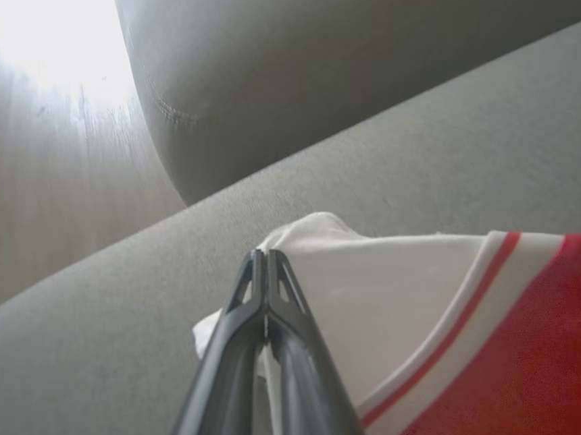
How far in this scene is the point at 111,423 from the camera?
146 mm

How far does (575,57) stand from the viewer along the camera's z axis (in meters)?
0.189

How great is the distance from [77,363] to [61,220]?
72.0 cm

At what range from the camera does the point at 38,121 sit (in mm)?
945

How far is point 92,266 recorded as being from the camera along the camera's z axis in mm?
205

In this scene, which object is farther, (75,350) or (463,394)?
(75,350)

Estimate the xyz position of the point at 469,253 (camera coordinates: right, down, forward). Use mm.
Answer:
(77, 15, 146)

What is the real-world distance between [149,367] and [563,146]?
22.4cm

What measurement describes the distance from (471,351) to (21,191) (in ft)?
3.435

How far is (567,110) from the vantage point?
170 mm

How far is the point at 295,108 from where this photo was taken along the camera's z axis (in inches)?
12.61

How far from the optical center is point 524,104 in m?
0.180

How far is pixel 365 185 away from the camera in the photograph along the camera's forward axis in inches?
7.01

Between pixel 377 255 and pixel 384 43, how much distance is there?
24.0 centimetres

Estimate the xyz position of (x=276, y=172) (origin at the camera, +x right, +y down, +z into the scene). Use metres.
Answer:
(-0.009, -0.028, 0.204)

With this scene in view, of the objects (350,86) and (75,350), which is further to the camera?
(350,86)

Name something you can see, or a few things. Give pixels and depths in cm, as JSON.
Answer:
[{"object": "garment", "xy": [392, 298], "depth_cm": 14.6}]

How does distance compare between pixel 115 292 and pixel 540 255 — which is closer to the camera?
pixel 540 255
